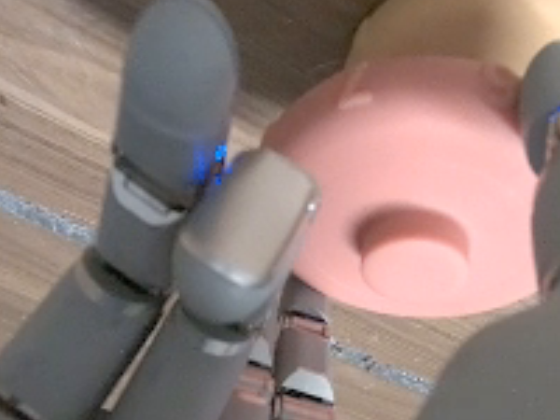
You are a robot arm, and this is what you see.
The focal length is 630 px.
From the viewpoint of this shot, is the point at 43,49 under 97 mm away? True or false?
False
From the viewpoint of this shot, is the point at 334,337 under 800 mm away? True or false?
True
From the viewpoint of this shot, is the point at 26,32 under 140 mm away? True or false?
False
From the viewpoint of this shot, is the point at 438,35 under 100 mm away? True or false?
False
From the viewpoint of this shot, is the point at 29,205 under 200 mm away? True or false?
False
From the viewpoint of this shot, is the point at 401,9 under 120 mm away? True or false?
False
